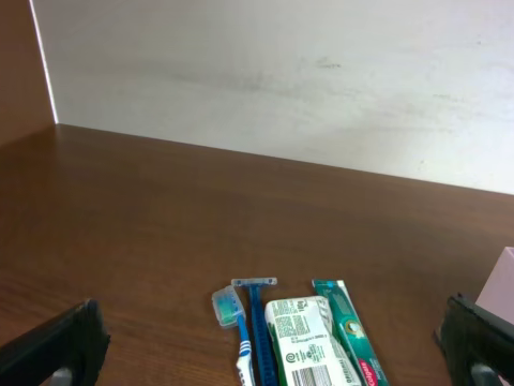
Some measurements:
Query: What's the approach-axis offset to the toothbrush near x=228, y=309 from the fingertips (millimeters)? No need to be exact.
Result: 161 millimetres along the approach axis.
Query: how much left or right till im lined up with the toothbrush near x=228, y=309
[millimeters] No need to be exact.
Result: About 40 millimetres left, I think.
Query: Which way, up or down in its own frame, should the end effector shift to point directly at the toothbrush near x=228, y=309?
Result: Shift down.
